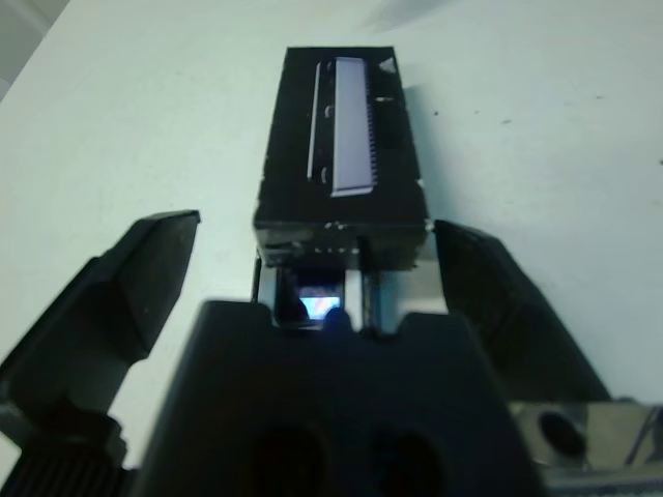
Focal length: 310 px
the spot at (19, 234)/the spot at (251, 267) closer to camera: The spot at (251, 267).
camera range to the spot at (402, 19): 203 millimetres.
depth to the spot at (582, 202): 123 millimetres.
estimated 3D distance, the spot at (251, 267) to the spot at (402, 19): 193 millimetres.
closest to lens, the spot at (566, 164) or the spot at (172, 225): The spot at (172, 225).
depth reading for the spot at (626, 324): 103 millimetres.
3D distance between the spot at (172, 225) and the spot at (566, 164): 160 millimetres.
